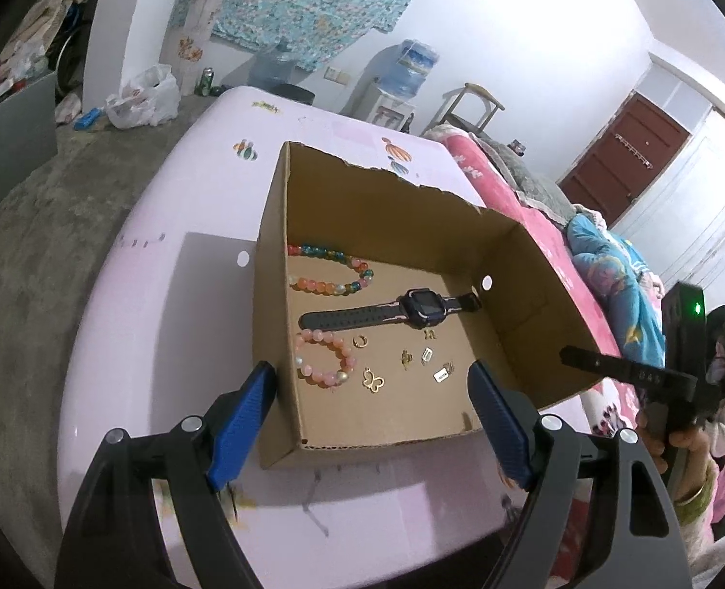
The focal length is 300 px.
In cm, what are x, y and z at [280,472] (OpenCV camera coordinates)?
(-5.8, 12.3, 17.3)

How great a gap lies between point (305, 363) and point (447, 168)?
0.583 metres

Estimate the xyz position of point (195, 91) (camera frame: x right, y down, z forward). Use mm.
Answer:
(-1037, -1224, 1275)

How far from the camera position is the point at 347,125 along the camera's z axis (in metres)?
0.573

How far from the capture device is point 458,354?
0.973ft

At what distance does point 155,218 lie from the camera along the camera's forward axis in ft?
0.779

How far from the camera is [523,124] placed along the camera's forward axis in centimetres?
195.3

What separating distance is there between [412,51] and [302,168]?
1728mm

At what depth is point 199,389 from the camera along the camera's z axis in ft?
0.595

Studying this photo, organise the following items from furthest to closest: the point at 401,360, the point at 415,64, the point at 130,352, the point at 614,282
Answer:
the point at 415,64
the point at 614,282
the point at 401,360
the point at 130,352

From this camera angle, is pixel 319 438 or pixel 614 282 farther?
pixel 614 282

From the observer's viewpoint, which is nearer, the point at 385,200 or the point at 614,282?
the point at 385,200

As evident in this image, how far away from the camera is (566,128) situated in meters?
1.958

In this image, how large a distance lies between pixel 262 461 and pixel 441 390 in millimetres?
172

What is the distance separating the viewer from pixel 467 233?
0.320 m

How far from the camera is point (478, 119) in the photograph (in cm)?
190.8

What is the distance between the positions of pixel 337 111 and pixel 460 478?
213.9cm

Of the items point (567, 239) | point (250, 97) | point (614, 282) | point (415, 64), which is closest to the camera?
point (250, 97)

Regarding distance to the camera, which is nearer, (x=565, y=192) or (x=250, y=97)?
(x=250, y=97)

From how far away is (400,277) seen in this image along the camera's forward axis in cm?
32.9

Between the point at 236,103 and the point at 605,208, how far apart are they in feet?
9.941

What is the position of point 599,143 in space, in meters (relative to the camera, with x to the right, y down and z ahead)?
(2.394, -1.537, 1.990)

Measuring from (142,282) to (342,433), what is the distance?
8.05 inches
